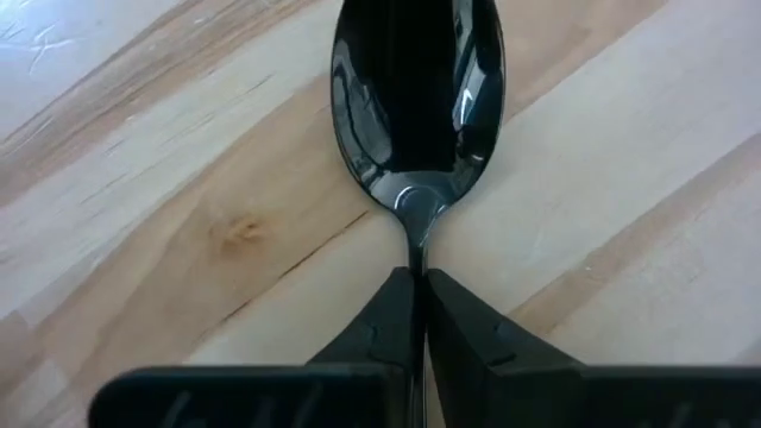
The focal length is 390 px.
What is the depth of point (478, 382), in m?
0.061
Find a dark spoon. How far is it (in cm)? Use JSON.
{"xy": [419, 61], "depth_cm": 9.2}
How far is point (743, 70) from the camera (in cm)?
10.1
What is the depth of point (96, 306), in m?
0.112
